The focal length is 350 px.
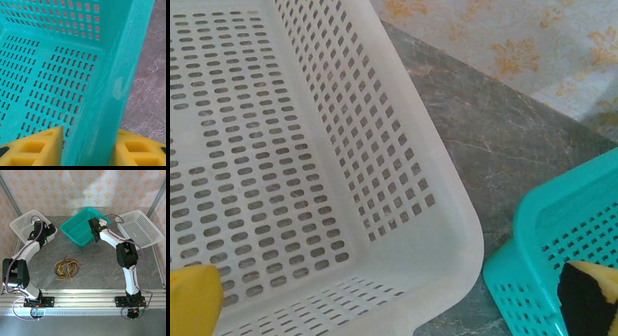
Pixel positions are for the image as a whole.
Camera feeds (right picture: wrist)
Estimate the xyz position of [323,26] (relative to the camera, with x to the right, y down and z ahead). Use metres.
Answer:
(-0.055, -0.111, 0.263)

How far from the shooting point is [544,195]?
0.728 feet

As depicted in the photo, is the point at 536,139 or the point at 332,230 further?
the point at 536,139

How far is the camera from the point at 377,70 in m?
0.223

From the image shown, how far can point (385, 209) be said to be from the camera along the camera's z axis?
0.797 ft

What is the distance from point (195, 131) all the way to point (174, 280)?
211 millimetres

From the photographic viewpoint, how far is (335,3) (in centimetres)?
24.7

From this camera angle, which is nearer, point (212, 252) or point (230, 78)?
point (212, 252)

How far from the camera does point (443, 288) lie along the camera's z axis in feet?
0.560

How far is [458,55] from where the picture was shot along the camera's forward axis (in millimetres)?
396

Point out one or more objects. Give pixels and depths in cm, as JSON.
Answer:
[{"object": "teal basket", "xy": [597, 222], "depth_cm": 35.9}]

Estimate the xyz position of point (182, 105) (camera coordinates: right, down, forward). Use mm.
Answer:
(-169, -50, 266)

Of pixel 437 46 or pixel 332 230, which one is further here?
pixel 437 46

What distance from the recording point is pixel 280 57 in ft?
1.020

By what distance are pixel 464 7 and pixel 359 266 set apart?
0.901 feet

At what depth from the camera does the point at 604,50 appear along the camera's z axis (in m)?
0.350

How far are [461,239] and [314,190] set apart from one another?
0.134 metres

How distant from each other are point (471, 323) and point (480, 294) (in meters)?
0.024
